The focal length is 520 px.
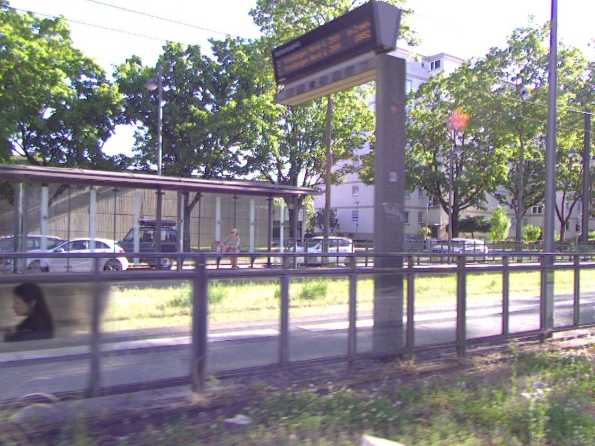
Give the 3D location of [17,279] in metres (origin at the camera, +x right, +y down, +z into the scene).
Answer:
(-1.62, 0.32, 2.86)

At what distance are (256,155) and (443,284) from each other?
18.6 m

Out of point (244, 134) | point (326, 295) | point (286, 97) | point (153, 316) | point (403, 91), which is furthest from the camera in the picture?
point (244, 134)

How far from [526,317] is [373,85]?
13.9 ft

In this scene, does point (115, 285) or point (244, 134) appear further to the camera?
point (244, 134)

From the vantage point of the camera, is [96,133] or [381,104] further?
[96,133]

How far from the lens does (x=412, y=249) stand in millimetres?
4874

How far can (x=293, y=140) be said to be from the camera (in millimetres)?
36349

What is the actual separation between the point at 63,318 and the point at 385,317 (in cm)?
506

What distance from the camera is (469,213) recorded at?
56409mm

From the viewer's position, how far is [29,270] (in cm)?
287

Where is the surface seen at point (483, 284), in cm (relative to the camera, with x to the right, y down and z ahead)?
(477, 153, 1424)

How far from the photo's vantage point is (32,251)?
291 centimetres

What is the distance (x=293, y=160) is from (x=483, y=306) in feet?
110

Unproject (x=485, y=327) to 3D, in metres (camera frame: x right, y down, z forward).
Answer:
(2.20, 1.20, 6.54)

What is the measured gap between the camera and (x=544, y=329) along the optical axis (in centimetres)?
642

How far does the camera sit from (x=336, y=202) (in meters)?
62.9

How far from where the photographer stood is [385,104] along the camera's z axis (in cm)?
492

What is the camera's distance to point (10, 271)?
2787 millimetres

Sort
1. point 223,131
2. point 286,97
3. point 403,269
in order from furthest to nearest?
point 223,131
point 286,97
point 403,269

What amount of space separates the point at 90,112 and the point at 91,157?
3.50 metres

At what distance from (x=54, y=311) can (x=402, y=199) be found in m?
5.73

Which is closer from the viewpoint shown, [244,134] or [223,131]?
[223,131]
